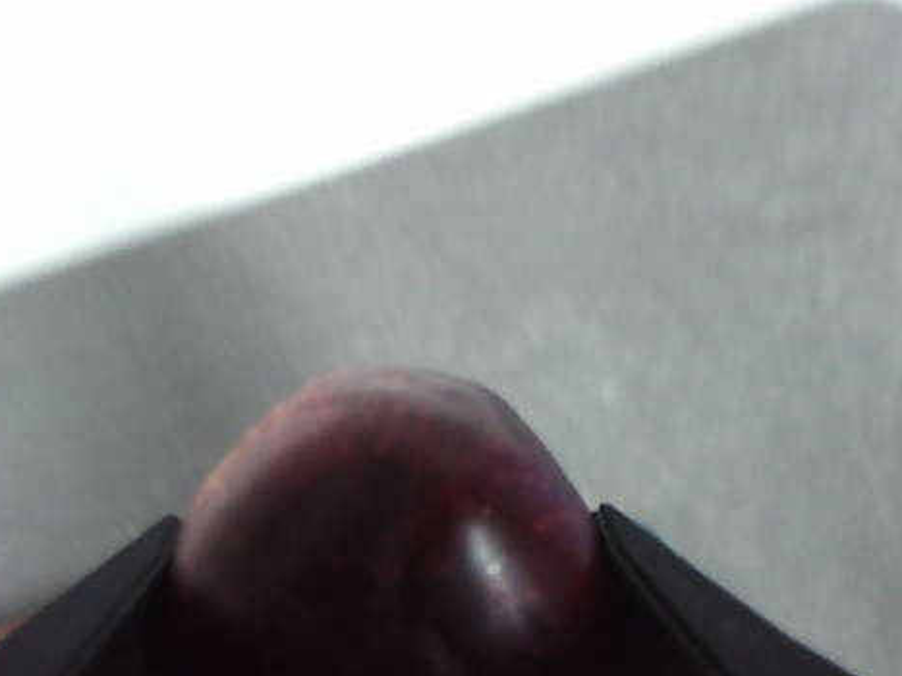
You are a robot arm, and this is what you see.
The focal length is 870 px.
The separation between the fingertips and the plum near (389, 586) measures 3.8 cm.
